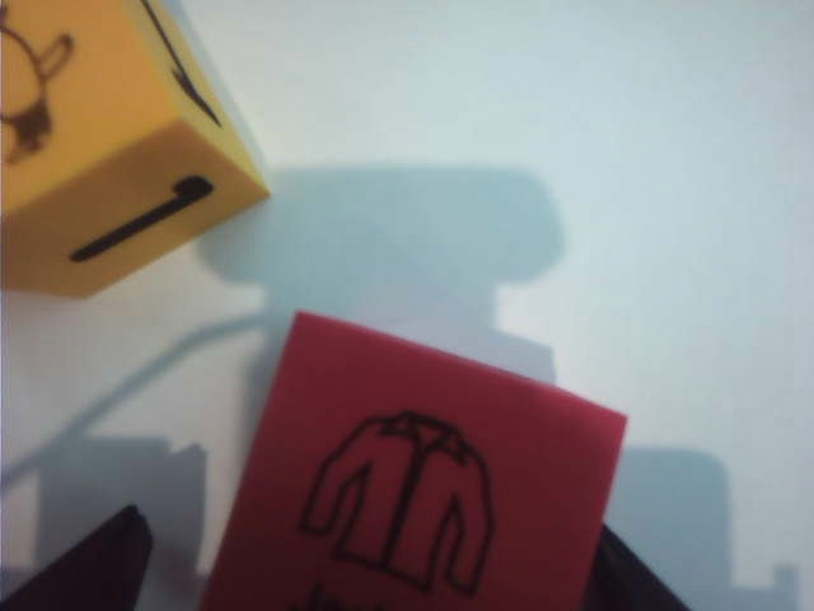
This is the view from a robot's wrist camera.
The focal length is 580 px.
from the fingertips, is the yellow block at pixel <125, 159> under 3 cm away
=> No.
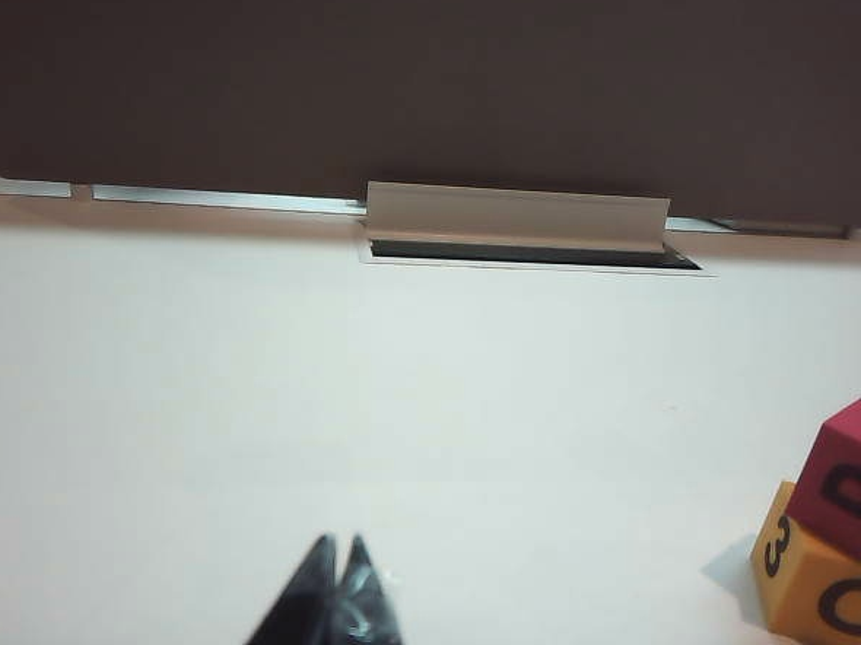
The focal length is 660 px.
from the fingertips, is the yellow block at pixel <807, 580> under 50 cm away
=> Yes.
